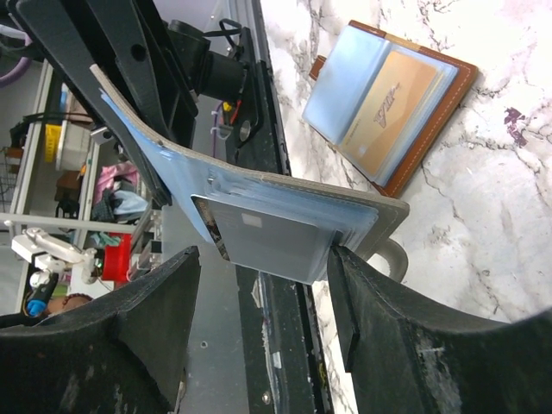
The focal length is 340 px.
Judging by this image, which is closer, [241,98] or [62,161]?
[241,98]

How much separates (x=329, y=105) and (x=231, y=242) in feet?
0.637

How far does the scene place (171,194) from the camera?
191mm

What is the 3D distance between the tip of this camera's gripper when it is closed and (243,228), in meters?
0.019

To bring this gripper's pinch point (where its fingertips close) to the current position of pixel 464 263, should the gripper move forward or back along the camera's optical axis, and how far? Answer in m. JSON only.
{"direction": "forward", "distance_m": 0.058}

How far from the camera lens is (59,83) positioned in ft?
7.529

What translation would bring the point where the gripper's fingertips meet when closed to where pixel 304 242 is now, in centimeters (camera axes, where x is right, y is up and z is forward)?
(1.7, 0.5, 0.3)

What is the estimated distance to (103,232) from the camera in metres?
2.067

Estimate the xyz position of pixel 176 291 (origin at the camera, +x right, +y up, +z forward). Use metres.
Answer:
(-0.035, -0.028, 0.114)

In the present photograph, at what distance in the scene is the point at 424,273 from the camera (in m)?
0.229

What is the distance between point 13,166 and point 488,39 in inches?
97.28

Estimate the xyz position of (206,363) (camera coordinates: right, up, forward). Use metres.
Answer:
(-0.111, -0.236, 0.515)

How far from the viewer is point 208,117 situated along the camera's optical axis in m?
0.638

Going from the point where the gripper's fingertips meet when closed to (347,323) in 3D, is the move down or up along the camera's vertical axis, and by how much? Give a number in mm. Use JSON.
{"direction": "down", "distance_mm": 21}

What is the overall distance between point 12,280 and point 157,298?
2.704m

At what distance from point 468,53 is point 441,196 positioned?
9.6 centimetres

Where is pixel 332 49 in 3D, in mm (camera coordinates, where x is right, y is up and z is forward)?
(51, 152, 321)

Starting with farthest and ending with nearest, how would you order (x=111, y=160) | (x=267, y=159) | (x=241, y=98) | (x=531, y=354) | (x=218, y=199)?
(x=111, y=160) > (x=241, y=98) > (x=267, y=159) > (x=218, y=199) > (x=531, y=354)

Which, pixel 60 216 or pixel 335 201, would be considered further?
pixel 60 216

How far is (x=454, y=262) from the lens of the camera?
0.212 meters

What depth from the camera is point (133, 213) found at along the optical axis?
6.780 ft

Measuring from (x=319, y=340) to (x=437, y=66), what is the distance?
245 mm

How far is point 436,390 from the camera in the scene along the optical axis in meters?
0.057

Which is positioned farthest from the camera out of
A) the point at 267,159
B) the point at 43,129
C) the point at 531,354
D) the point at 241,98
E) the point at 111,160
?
the point at 111,160

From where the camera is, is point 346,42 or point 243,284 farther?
point 243,284

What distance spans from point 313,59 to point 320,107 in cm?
8.3

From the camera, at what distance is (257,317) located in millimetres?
402
